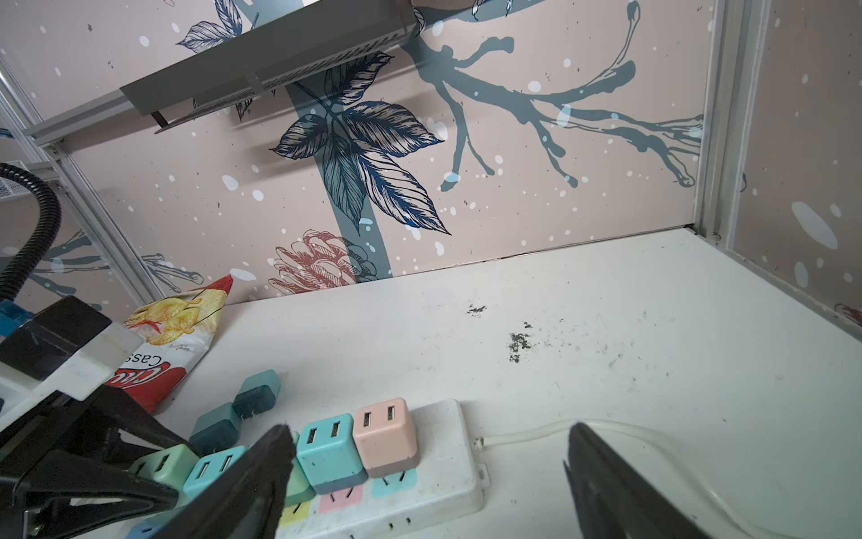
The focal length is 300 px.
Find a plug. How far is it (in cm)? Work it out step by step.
Location: (384, 429)
Edges: (356, 446), (415, 430)
Apparent span = √((415 - 356)² + (446 - 430)²) = 61 px
Real span ≈ 4.3 cm
Depth = focal length · real span / apparent span = 300 · 4.3 / 61 = 21.1 cm
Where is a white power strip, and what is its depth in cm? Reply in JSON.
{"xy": [426, 497], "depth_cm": 21.6}
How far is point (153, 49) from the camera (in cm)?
53.9
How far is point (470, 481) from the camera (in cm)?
21.8
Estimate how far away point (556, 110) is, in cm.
48.5
